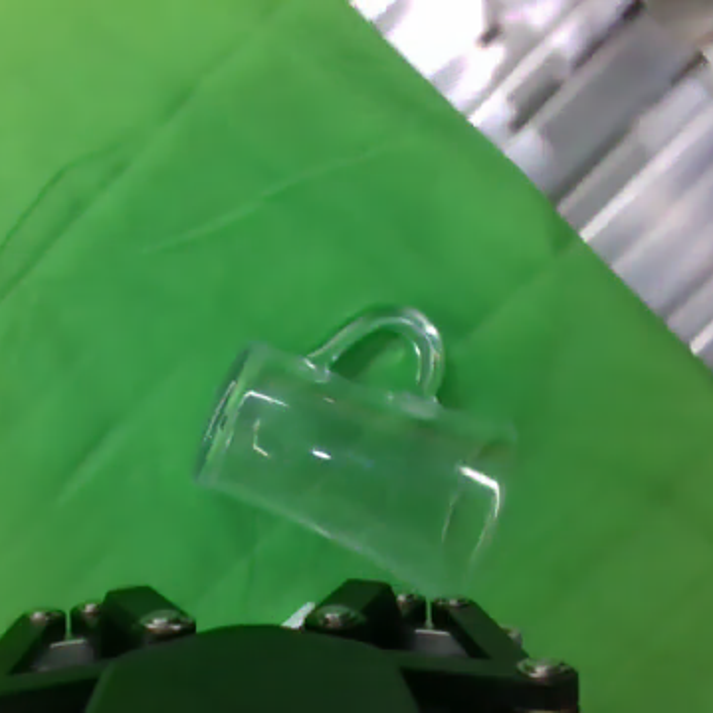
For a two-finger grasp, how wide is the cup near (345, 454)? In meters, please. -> 0.151 meters
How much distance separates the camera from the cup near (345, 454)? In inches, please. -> 18.0 inches
